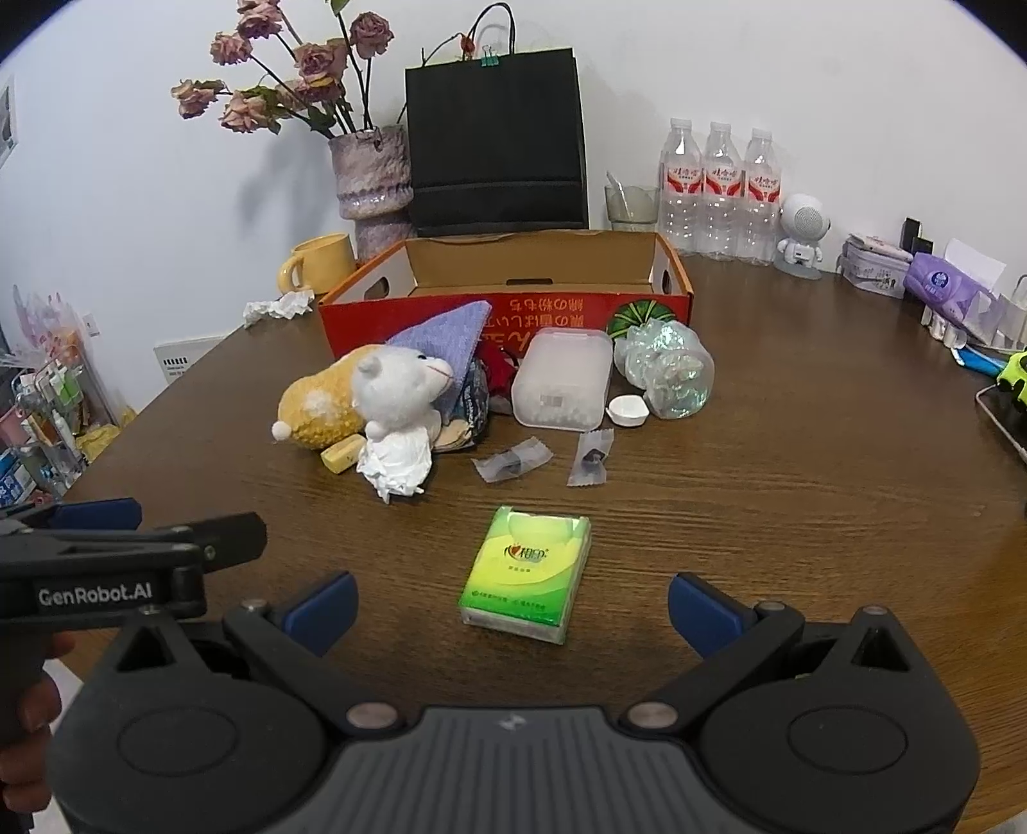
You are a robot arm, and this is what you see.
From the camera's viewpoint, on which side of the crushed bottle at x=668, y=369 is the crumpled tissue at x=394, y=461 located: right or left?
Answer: left
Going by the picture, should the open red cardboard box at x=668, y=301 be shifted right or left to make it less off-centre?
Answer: left
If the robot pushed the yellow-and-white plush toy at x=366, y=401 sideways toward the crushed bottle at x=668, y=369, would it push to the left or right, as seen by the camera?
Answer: right
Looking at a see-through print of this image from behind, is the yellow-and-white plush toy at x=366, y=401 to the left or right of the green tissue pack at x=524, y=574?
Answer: right
